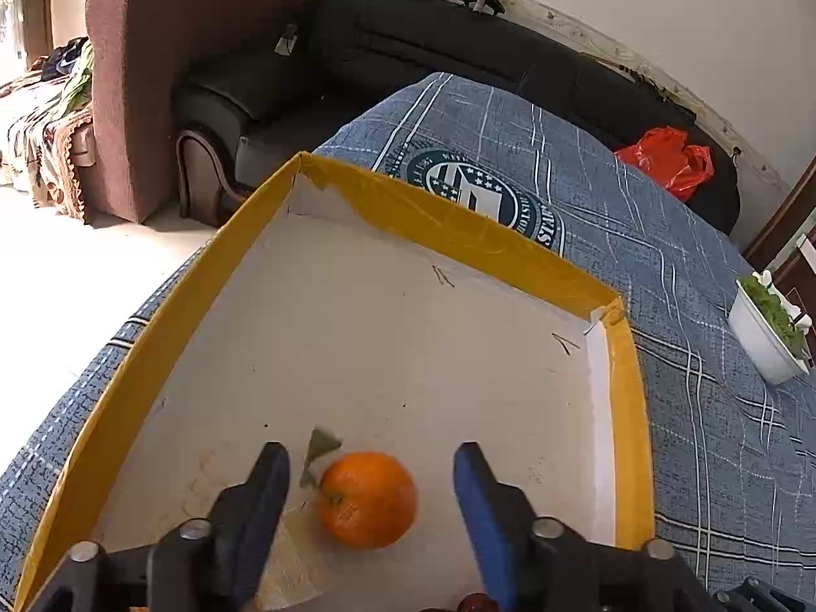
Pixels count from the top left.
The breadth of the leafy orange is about 4 cm.
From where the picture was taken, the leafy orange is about 13 cm away.
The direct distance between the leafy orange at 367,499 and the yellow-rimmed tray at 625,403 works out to 16 cm.
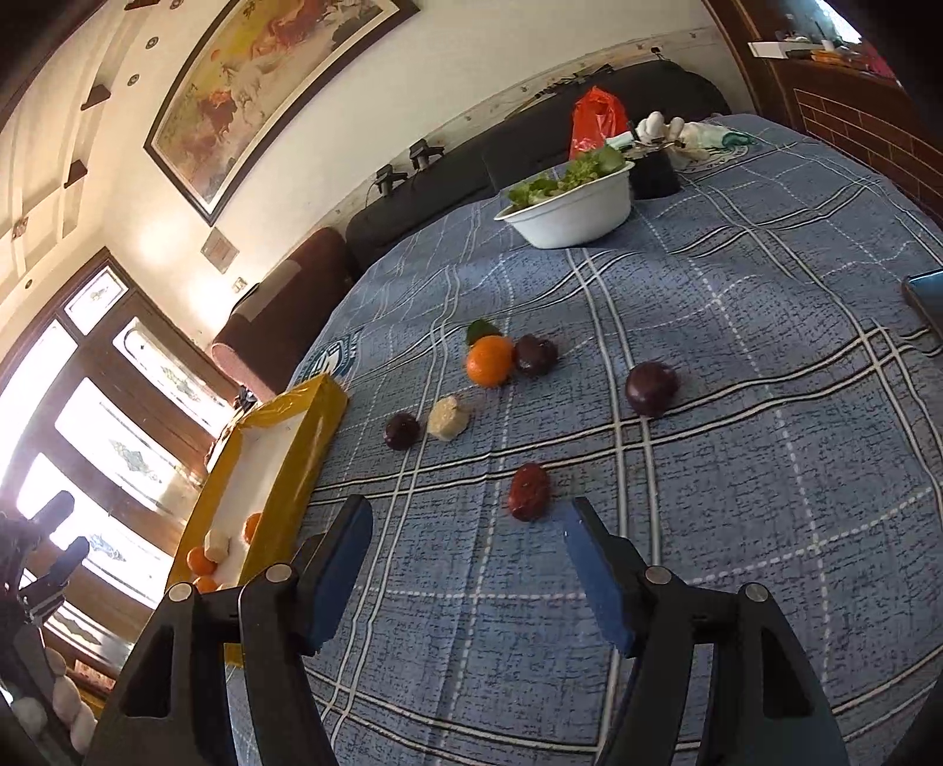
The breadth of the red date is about 2 cm.
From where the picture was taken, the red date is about 17 cm away.
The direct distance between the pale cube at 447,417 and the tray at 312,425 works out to 17 cm.
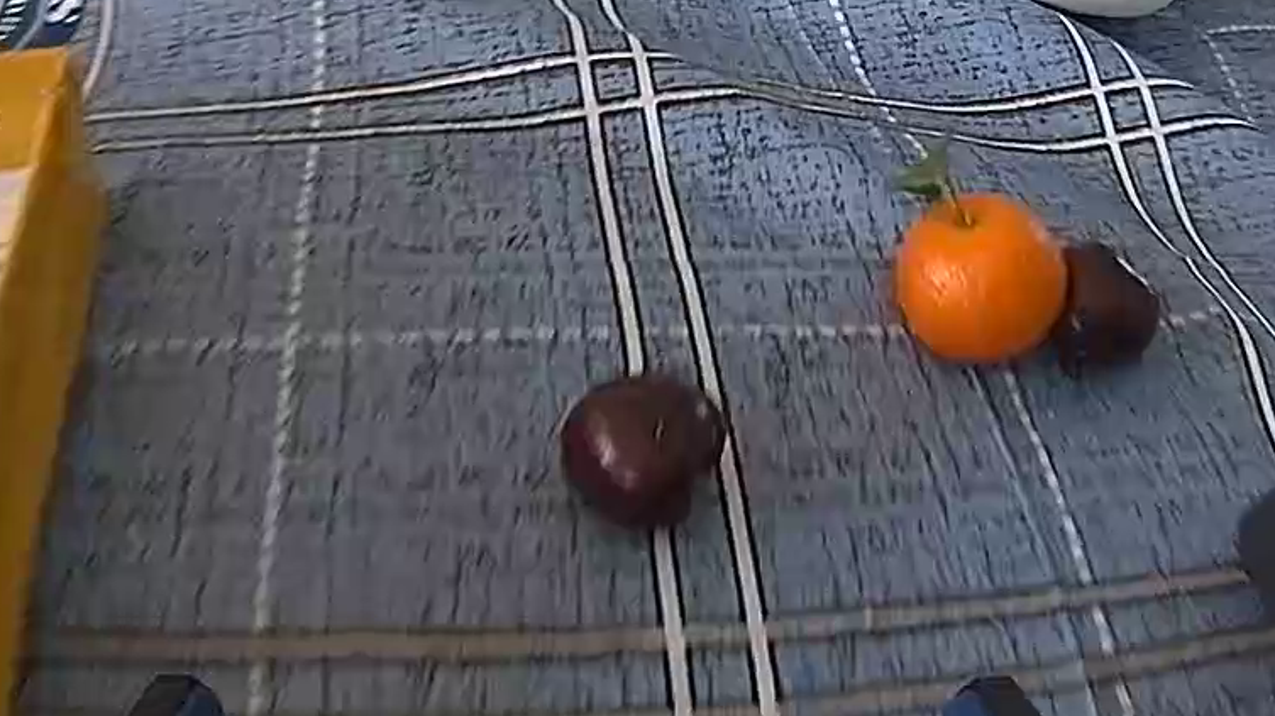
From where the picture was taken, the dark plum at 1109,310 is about 21 cm away.
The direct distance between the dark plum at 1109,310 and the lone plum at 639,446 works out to 12 cm.
